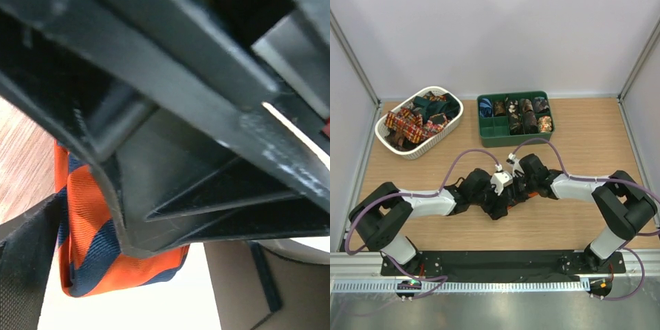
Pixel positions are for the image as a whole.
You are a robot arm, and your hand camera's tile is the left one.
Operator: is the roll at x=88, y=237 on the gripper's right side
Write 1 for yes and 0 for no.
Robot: 0
